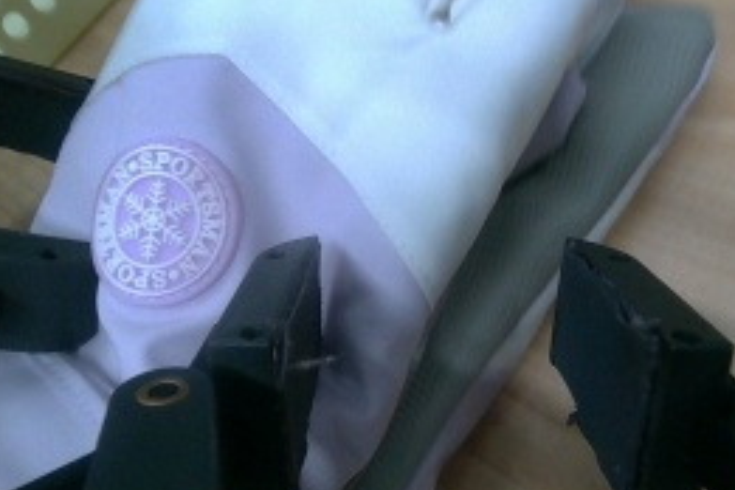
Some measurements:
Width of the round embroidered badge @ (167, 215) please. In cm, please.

2.2

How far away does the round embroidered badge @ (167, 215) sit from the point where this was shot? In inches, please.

3.8

